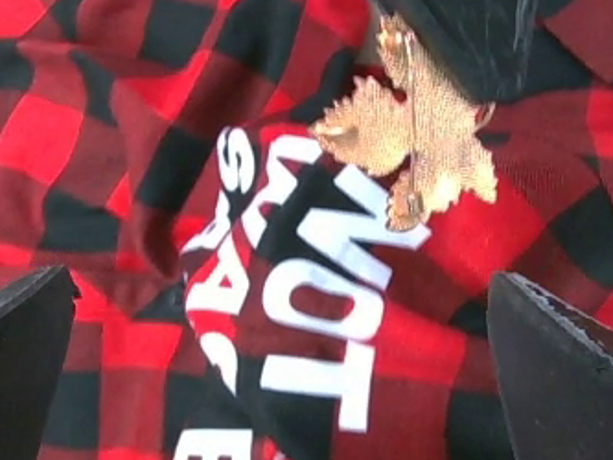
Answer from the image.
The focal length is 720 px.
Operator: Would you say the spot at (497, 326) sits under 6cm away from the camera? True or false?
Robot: False.
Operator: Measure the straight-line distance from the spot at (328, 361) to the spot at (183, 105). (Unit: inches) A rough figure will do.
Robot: 5in.
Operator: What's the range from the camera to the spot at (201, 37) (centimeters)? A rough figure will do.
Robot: 35cm.
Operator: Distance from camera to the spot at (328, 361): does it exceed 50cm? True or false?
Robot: False.
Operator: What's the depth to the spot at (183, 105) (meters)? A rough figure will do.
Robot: 0.31m.
